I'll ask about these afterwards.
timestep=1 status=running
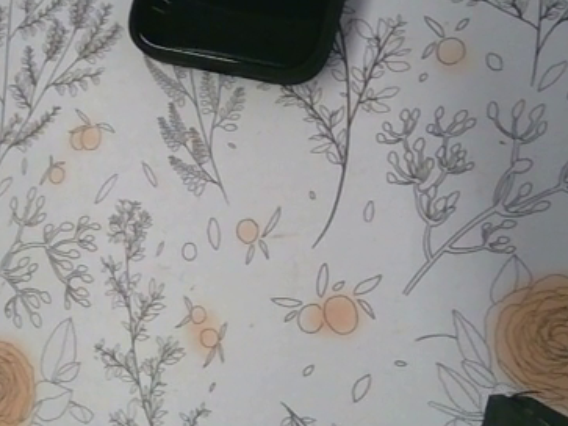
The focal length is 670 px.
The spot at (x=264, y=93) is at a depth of 24 centimeters.
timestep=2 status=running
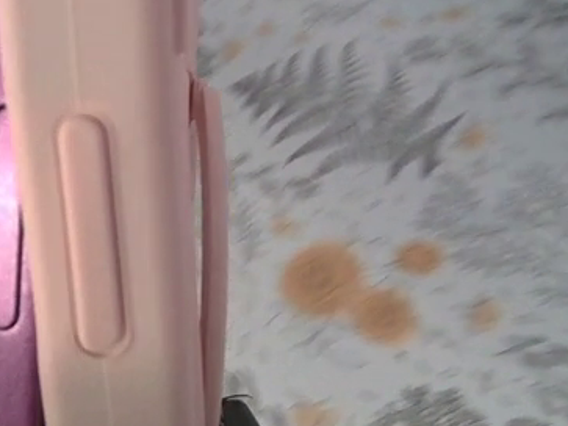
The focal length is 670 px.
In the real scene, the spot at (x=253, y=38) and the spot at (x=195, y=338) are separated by 46 centimeters, point to point.
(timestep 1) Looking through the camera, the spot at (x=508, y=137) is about 22 centimeters away.
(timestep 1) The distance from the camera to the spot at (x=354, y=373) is 23 centimeters.
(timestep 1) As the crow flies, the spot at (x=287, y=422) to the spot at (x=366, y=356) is 3 centimeters.
